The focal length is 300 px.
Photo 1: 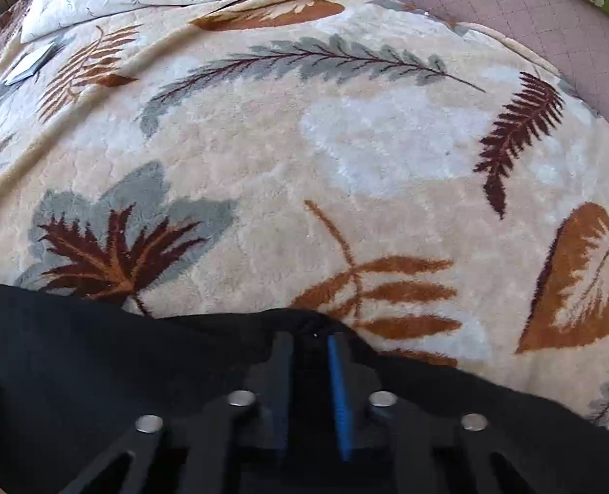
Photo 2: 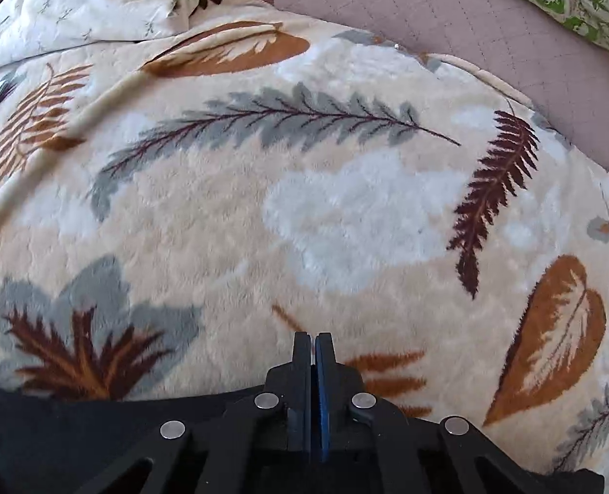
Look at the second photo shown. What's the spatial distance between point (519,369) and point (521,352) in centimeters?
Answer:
1.1 centimeters
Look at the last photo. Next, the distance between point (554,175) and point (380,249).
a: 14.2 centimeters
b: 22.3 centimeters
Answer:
b
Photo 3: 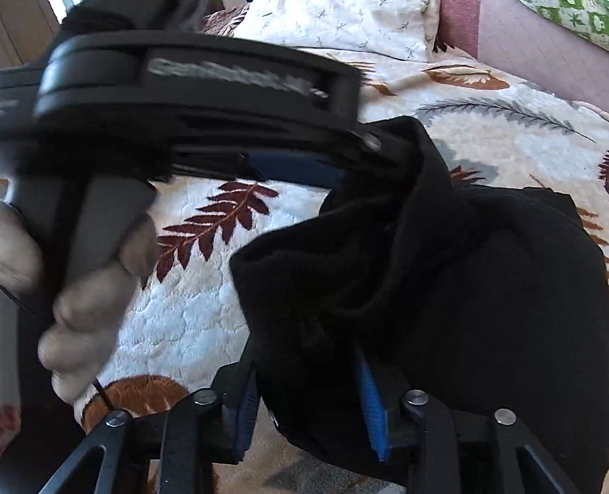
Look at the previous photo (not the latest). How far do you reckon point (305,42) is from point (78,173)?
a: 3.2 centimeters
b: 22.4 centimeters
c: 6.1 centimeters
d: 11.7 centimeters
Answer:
b
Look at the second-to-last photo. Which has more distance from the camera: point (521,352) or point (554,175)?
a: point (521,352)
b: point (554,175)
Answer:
b
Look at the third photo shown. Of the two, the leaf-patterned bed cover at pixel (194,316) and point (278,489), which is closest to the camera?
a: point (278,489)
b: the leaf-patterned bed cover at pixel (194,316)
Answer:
a
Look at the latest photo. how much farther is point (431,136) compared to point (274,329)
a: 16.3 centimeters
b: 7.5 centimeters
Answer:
a
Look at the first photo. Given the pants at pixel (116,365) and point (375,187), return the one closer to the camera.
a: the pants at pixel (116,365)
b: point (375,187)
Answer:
a
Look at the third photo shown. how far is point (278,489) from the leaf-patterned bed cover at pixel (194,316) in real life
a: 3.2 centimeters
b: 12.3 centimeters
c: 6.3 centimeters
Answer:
b
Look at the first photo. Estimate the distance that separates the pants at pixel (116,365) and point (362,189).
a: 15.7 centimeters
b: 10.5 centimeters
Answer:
a
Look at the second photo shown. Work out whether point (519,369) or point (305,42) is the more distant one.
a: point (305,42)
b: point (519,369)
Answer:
a
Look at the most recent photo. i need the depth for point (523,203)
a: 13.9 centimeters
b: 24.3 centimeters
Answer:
a
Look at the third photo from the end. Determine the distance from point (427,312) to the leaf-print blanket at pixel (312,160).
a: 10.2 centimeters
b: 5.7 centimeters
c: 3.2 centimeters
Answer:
a
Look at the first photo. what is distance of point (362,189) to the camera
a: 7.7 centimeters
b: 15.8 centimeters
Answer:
b
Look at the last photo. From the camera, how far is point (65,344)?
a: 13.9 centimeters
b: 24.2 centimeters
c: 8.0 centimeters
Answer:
c
